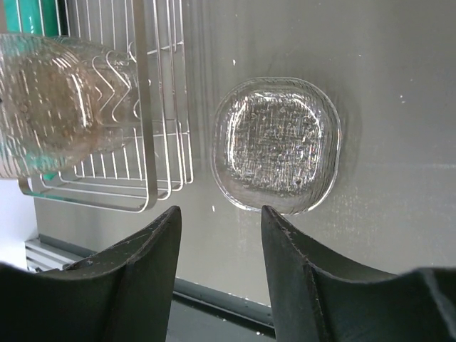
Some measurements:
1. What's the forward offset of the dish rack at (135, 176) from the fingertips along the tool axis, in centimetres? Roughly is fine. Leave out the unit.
21
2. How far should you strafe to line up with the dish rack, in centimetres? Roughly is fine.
15 left
